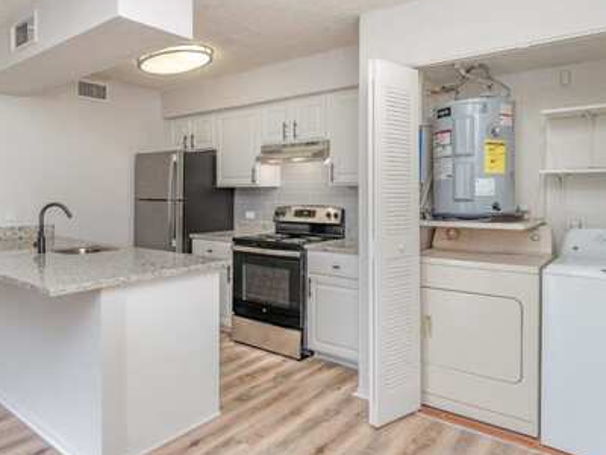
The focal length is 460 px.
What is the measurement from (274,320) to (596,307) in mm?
2218

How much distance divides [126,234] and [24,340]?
2254 mm

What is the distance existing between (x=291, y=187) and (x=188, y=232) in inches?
41.5

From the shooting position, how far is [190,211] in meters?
4.32

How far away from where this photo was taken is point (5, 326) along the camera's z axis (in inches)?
108

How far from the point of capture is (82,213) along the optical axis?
4.33m

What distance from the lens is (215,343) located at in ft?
8.68

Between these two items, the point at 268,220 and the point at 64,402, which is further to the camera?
the point at 268,220

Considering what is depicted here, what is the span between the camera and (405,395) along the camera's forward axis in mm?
2693

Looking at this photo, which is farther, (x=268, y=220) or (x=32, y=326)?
(x=268, y=220)

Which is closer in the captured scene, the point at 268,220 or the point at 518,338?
the point at 518,338

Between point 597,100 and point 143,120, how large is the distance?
3996 mm

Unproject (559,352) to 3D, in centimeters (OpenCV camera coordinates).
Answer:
(125, 60, 232)

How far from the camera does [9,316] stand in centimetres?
269

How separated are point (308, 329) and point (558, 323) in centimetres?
177

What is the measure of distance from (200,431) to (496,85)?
2.84 m

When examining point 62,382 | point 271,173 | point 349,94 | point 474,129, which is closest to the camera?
point 62,382

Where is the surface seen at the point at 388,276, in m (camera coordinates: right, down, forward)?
(0.47, 0.26, 2.57)

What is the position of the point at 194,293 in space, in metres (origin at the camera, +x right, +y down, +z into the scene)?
(-0.58, 0.35, 2.48)

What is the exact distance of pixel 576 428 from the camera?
90.3 inches

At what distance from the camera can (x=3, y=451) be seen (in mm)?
2282

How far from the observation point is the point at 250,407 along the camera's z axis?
9.13ft

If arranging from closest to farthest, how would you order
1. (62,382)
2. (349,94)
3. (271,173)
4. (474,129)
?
1. (62,382)
2. (474,129)
3. (349,94)
4. (271,173)
